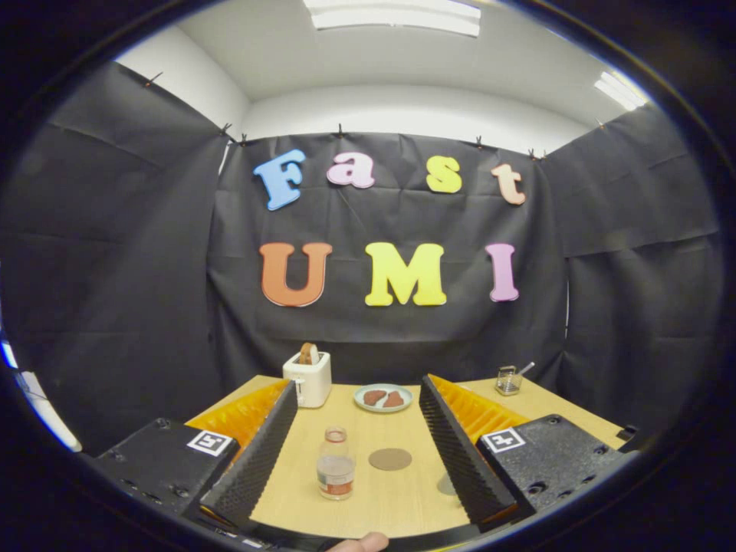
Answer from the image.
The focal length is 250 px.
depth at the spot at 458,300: 1048 mm
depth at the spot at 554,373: 983 mm
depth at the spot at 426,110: 1280 mm
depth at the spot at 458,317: 1033 mm
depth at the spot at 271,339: 990 mm
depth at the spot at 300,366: 701 mm
